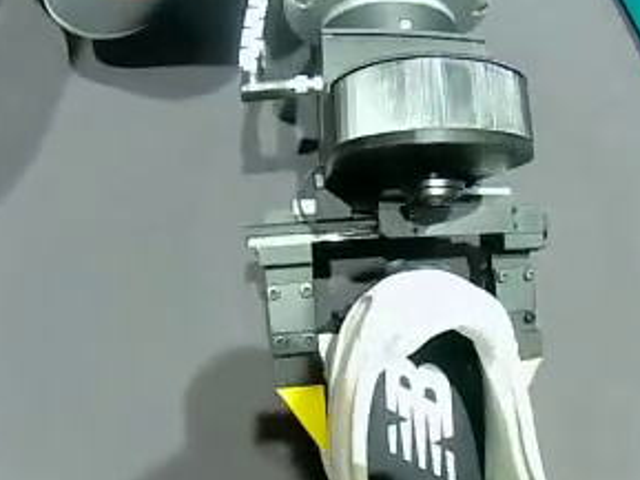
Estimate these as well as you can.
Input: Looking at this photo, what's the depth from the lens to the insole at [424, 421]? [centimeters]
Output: 19.0 cm
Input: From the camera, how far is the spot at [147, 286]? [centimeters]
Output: 25.6 cm
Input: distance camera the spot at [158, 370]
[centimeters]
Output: 24.1 cm
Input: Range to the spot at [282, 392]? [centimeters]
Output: 18.6 cm
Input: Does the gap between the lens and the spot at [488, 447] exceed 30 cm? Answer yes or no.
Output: no
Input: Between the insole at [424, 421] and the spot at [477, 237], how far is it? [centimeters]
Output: 8.8 cm
